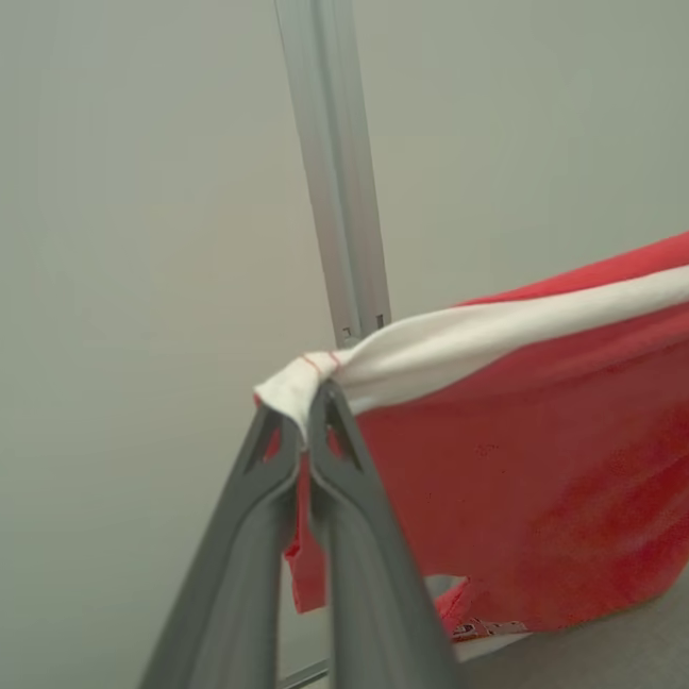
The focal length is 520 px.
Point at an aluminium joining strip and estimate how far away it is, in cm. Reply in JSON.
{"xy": [340, 213], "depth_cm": 49.6}
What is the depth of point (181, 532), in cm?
52.7
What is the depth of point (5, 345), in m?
0.45
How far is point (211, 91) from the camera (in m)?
0.45
